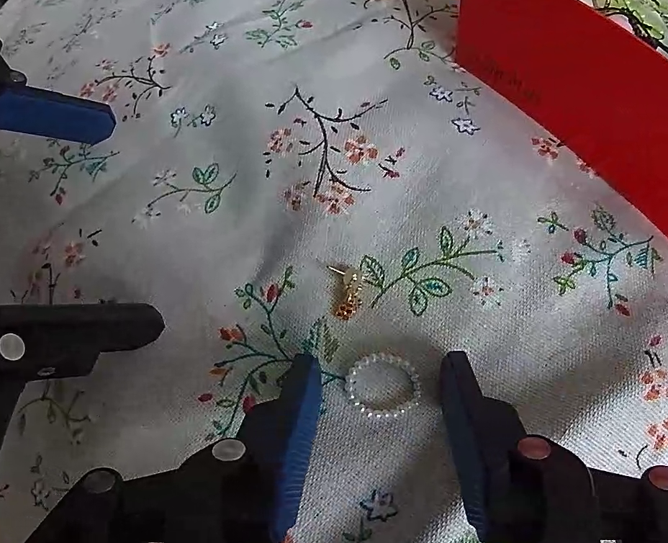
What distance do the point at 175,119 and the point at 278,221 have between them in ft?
0.237

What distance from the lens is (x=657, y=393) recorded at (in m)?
0.097

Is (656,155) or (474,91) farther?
(474,91)

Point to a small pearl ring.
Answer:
(381, 387)

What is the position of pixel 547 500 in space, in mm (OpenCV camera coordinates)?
(34, 39, 60)

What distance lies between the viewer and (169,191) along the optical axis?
0.506 feet

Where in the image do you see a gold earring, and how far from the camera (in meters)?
(348, 298), 0.130 meters

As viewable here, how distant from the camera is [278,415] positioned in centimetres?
9.3

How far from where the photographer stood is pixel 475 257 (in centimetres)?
12.6

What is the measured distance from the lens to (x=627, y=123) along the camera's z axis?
112mm

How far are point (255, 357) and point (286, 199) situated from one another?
53 millimetres

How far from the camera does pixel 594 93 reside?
0.382 ft

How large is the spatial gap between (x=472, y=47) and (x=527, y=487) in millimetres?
155

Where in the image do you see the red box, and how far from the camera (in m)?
[631, 150], 0.116 m

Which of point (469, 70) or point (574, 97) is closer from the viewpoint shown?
point (574, 97)

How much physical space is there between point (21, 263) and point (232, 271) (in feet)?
0.303

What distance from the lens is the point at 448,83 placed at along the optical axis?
0.520 ft

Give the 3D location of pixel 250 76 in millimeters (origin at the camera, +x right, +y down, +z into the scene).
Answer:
(-36, -80, 171)

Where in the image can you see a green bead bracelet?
[660,24]

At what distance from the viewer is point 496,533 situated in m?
0.063
